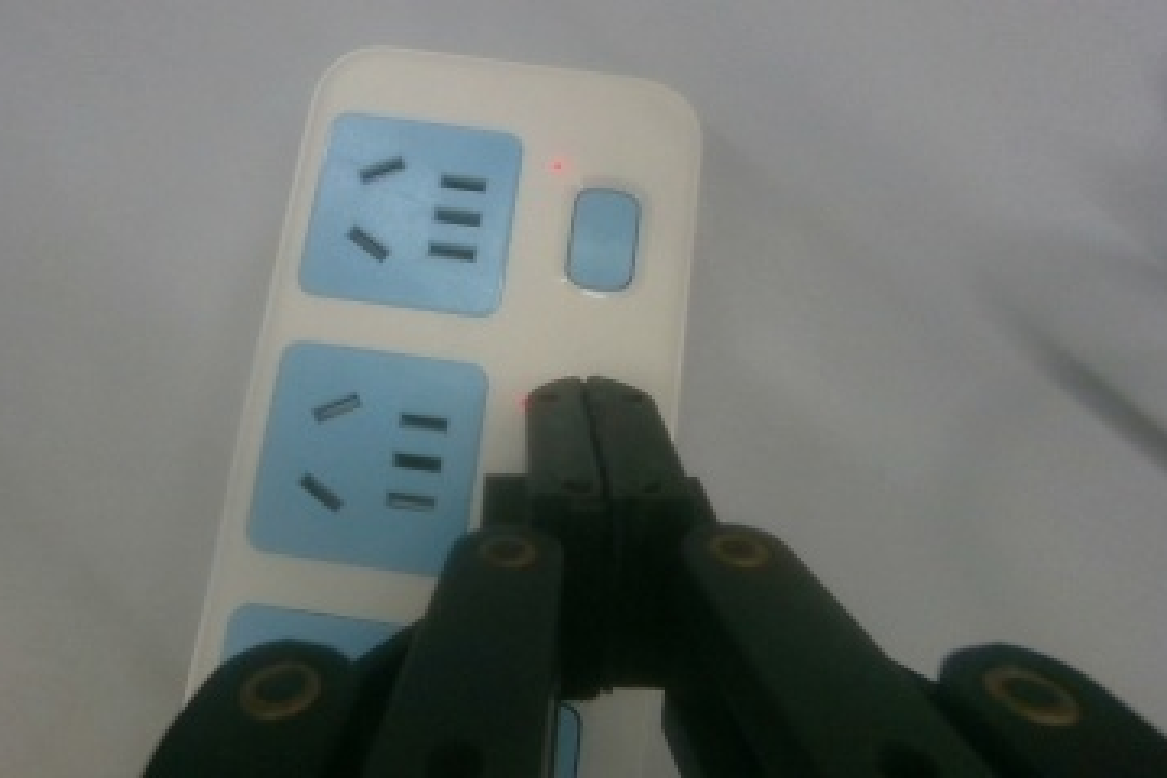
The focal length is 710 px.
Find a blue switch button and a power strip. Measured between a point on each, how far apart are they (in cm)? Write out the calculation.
Blue switch button: at (604, 225), depth ≈ 12.3 cm
Power strip: at (484, 251), depth ≈ 12.1 cm
Offset in the image plane ≈ 2.1 cm
Depth offset = 12.3 - 12.1 = 0.2 cm
Total distance = √(offset in the image plane² + depth offset²) = √(2.1² + 0.2²) = 2.1 cm
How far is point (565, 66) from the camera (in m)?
0.161
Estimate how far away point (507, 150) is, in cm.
12.6
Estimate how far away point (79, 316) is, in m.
0.148
